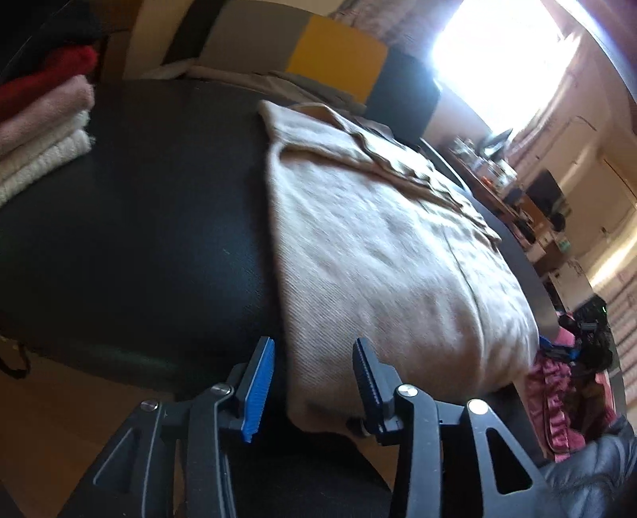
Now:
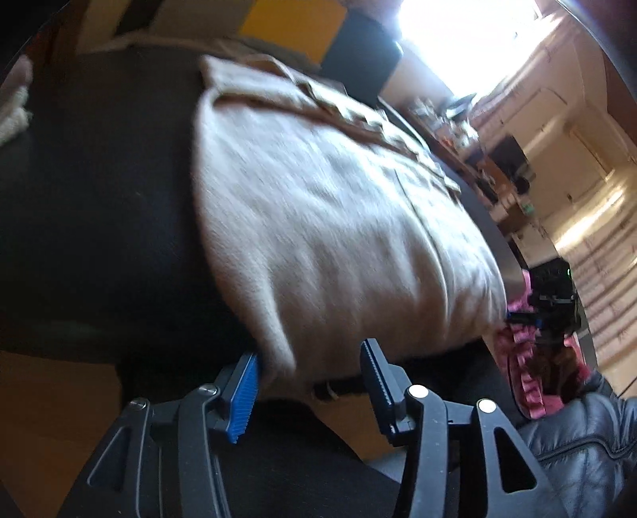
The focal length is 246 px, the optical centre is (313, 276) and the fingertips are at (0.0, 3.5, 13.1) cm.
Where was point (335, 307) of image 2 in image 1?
[386, 357]
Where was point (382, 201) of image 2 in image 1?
[431, 259]
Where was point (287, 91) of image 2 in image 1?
[344, 145]
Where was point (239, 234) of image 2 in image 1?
[312, 290]
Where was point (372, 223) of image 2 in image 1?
[421, 283]
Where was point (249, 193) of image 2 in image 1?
[320, 253]
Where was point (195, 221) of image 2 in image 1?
[276, 276]
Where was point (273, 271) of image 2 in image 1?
[337, 324]
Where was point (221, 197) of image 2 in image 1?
[297, 256]
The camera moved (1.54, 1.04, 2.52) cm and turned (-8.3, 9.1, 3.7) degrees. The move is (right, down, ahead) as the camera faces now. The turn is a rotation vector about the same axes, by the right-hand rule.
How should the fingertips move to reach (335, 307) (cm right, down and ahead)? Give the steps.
Match in image 1: (386, 357)
Lens distortion: too large to triangulate
Depth ≈ 14.1 cm
Right of the camera = (x − centre x) × depth / focal length = (335 − 313) × 14.1 / 246 = 1.3 cm
Down from the camera = (y − centre y) × depth / focal length = (307 − 276) × 14.1 / 246 = 1.8 cm
From the fingertips = (right, down, depth) − fingertips = (1.3, 1.8, 14.1) − (0.0, 3.5, 13.1) = (1.3, -1.7, 1.0) cm
If I closed now, would that point be between the fingertips? maybe
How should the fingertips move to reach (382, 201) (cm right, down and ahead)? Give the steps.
Match in image 1: (431, 259)
Lens distortion: too large to triangulate
Depth ≈ 19.8 cm
Right of the camera ≈ 5.9 cm
Down from the camera ≈ -6.5 cm
From the fingertips = (right, down, depth) − fingertips = (5.9, -6.5, 19.8) − (0.0, 3.5, 13.1) = (5.9, -10.0, 6.7) cm
If I closed now, would that point be between the fingertips? no
